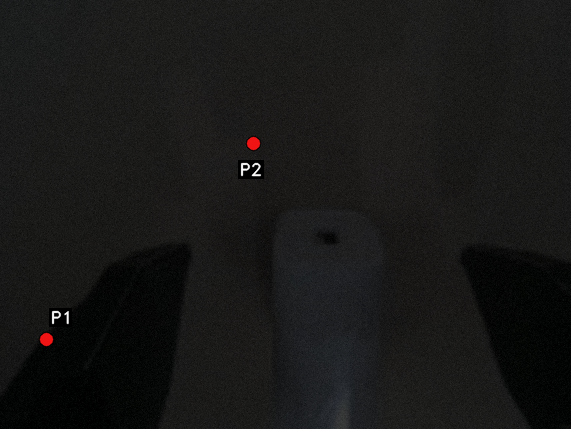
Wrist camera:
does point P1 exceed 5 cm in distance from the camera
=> yes
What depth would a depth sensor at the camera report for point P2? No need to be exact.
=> 11 cm
